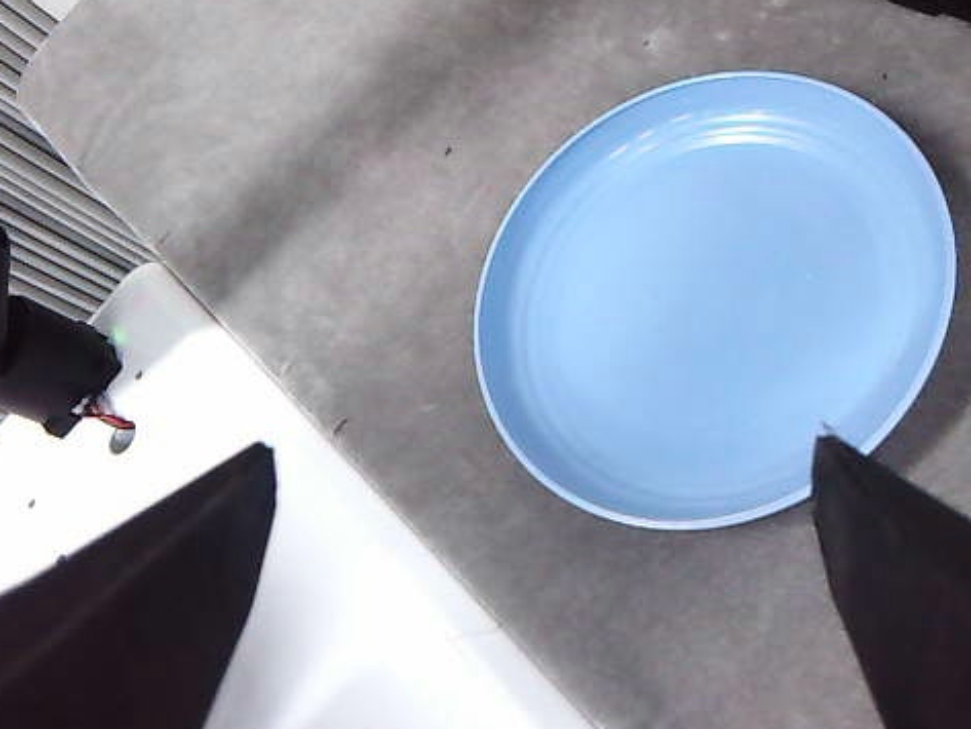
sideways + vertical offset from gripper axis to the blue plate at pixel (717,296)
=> 0.071 m to the right and 0.085 m down
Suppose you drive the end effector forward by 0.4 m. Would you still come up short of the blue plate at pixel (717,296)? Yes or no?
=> No
